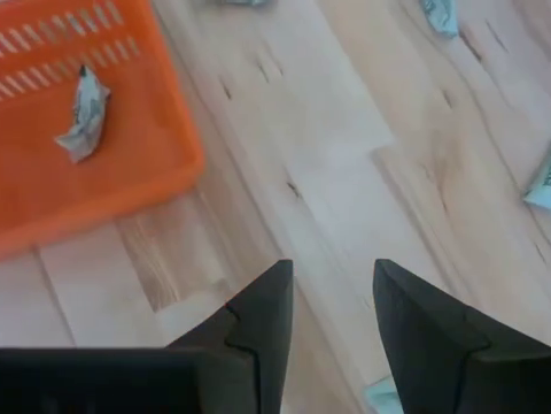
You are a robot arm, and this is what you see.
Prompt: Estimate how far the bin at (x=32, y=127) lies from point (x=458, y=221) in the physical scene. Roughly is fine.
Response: About 26 centimeters, straight-line.

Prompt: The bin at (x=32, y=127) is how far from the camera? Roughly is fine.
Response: That's 23 centimeters.

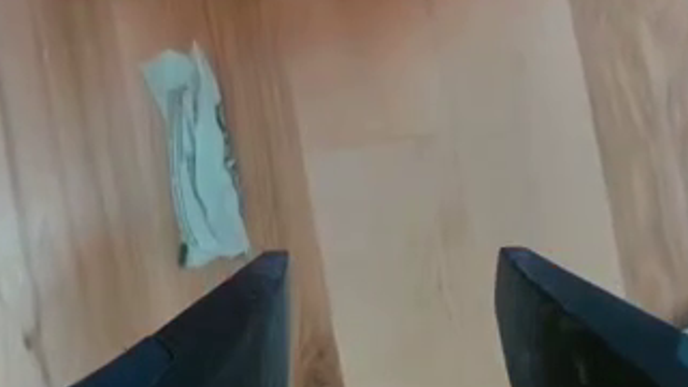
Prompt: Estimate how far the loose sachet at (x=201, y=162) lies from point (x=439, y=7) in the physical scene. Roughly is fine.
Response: About 8 centimeters, straight-line.

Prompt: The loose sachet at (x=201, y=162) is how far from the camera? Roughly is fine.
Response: That's 18 centimeters.

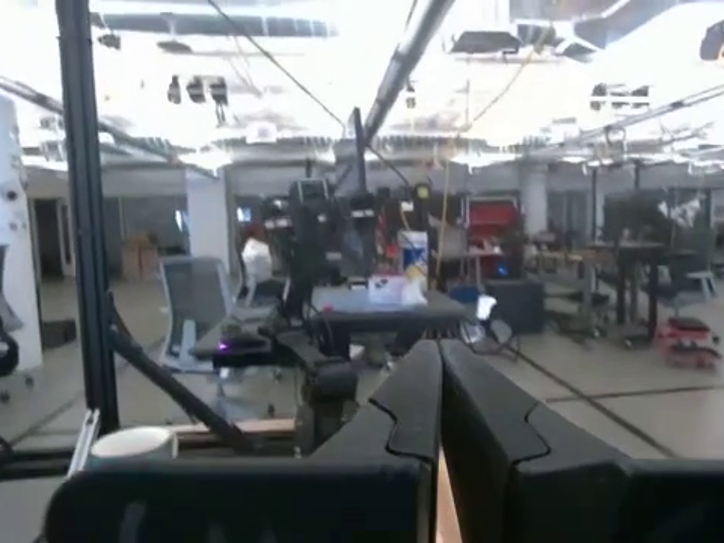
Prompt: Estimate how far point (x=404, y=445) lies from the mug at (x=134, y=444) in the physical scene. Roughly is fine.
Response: About 68 centimeters, straight-line.

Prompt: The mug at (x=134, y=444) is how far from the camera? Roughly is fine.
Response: That's 64 centimeters.

